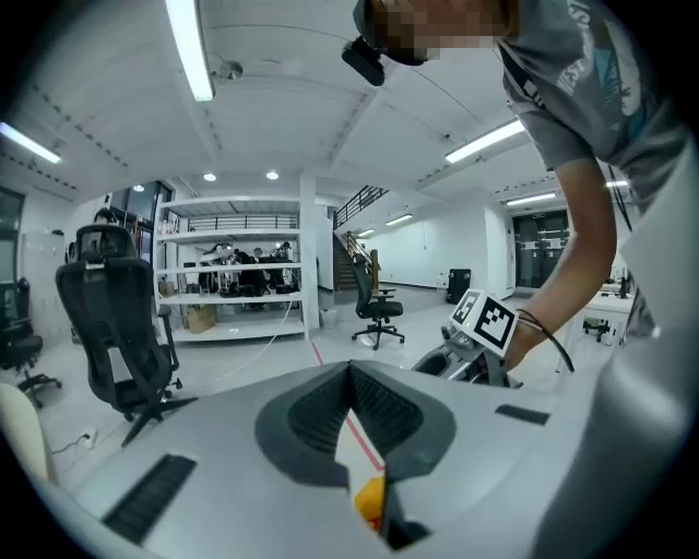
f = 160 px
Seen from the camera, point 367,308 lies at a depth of 197.5cm.
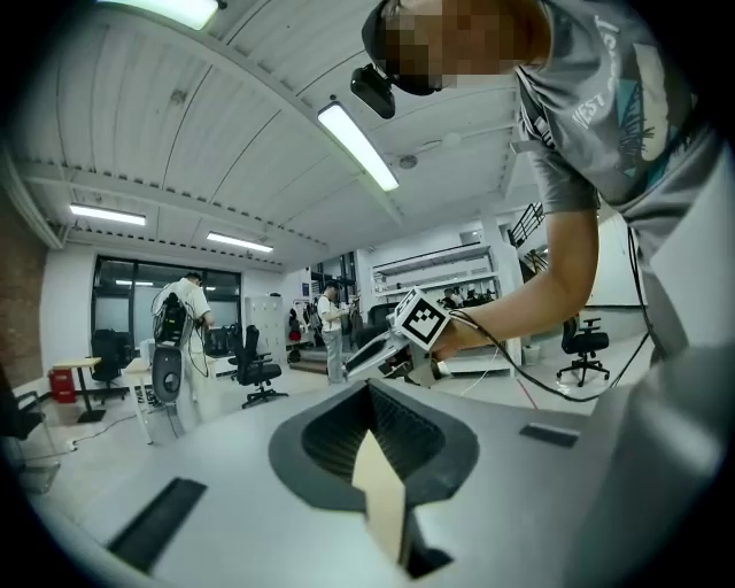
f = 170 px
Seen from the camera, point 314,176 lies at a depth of 193.0cm.
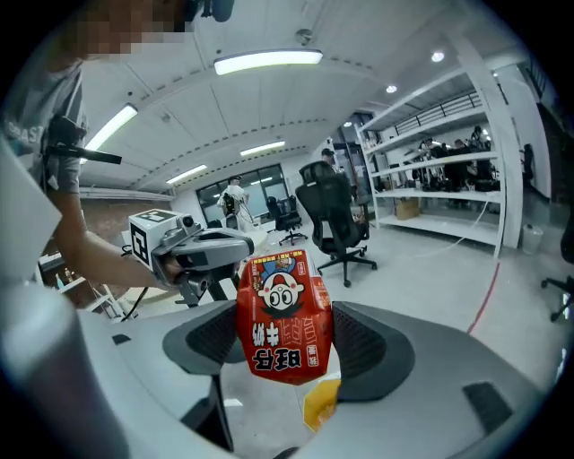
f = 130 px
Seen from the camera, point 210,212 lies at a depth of 504.4cm.
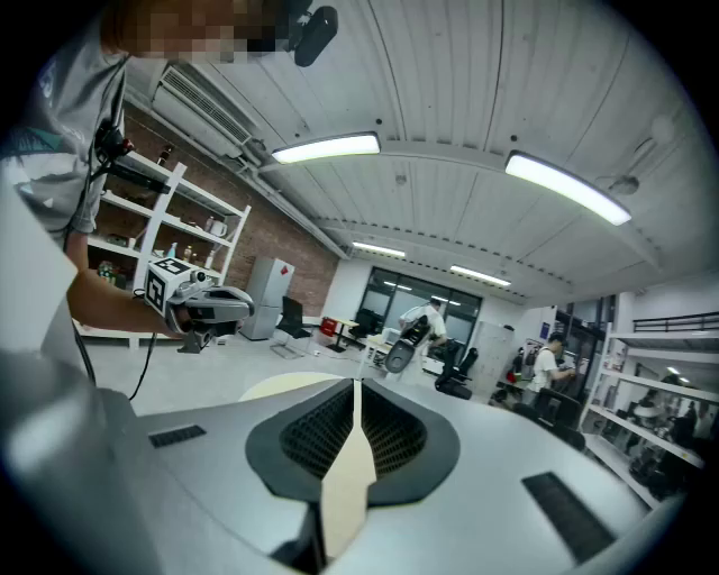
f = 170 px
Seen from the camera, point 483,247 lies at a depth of 254.9cm.
